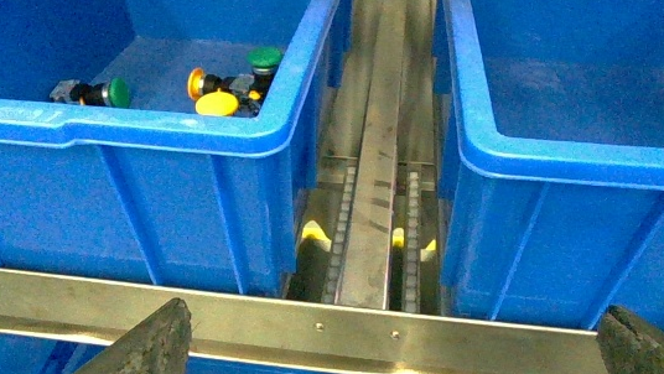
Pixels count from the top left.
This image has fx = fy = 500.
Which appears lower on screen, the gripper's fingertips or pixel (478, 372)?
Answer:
pixel (478, 372)
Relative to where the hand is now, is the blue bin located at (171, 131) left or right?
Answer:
left
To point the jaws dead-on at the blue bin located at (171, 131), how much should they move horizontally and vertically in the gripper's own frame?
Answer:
left 0.101 m / down 0.028 m
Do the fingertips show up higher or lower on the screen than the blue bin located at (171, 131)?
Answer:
lower
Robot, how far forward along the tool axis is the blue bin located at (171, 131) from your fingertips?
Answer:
0.173 m
